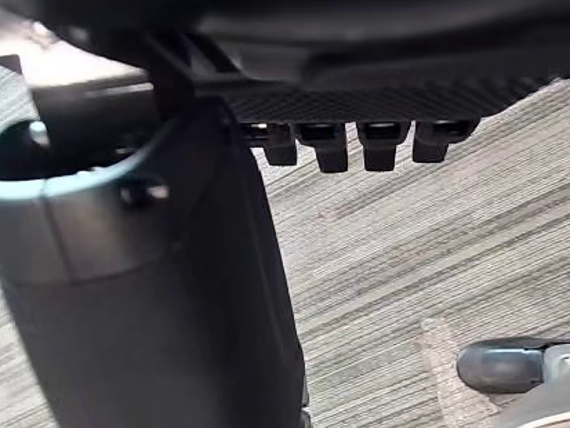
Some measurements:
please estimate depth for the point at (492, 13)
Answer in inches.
1.8 in
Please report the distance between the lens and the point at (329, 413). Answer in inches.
22.9 in
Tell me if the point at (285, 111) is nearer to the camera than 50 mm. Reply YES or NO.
NO
